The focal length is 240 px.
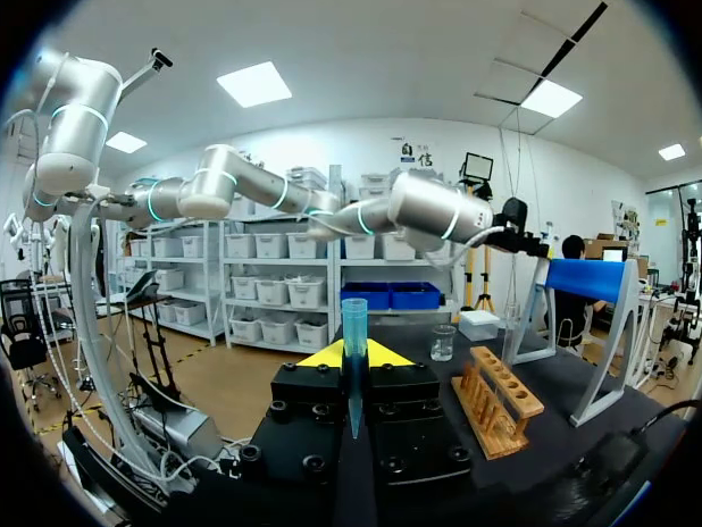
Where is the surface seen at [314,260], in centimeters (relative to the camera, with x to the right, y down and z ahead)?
(-32.6, -2.5, 210.1)

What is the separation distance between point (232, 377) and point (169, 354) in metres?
0.88

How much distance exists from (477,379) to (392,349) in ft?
1.12

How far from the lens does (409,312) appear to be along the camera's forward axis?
194.1cm

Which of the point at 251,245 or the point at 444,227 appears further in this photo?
the point at 251,245

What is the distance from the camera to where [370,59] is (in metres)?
1.47

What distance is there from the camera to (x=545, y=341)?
535mm

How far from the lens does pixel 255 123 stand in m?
2.48

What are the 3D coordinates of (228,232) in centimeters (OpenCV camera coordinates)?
(-142.0, -35.2, 251.6)

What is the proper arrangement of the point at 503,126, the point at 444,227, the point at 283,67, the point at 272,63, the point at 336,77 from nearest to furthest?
the point at 444,227
the point at 272,63
the point at 283,67
the point at 336,77
the point at 503,126

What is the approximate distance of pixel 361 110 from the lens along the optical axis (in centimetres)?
233.9

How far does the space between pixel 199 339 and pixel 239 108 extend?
8.913ft

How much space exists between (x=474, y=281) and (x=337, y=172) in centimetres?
180.0

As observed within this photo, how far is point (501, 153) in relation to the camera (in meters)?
2.30

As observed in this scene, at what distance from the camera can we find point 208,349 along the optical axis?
2.12 m

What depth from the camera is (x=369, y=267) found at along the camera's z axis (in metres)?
2.56

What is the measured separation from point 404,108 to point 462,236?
2.53 metres

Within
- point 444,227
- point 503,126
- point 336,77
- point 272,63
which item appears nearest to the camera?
point 444,227

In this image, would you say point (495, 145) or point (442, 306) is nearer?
point (442, 306)

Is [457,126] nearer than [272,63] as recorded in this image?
No

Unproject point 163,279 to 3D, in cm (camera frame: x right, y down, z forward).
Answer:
(-235.1, 23.0, 231.5)

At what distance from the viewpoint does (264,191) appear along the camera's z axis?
1.940 feet

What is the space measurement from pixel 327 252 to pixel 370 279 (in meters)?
0.68
